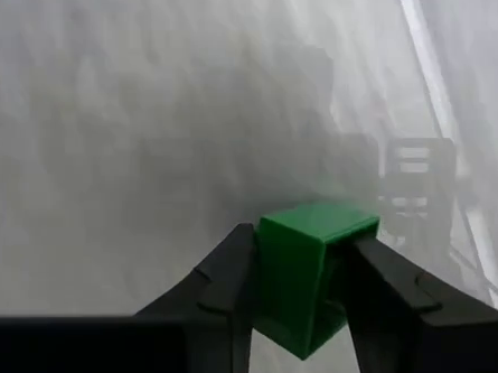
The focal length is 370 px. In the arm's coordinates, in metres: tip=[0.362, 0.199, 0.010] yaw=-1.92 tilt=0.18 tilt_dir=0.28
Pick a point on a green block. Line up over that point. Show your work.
Green block: at (300, 318)
Going straight down, the gripper lands at: (297, 239)
Offset right in the picture ≈ 0.002 m
Offset up in the picture ≈ -0.014 m
Picture right, in the arm's axes = (cos(yaw), sin(yaw)) = (cos(-1.92), sin(-1.92)) = (-0.342, -0.940)
Picture up, in the arm's axes = (-sin(yaw), cos(yaw)) = (0.940, -0.342)
Move = offset right × picture right + offset up × picture up = 0.002 × (-0.342, -0.940) + (-0.014) × (0.940, -0.342) = (-0.014, 0.003) m
Goal = tip + move = (0.362, 0.199) + (-0.014, 0.003) = (0.348, 0.202) m
Distance to move = √((-0.014)² + 0.003²) = 0.014 m
Lined up before moving (within 0.02 m)? 0.014 < 0.02, so yes
